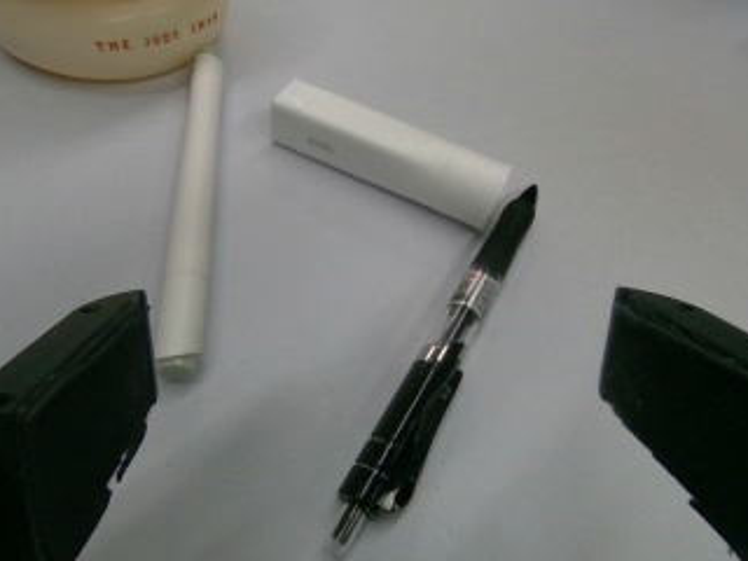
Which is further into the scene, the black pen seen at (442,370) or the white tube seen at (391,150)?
the white tube
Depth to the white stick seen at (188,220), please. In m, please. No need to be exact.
0.17 metres
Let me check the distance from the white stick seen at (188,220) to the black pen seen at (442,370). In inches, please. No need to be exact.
4 inches
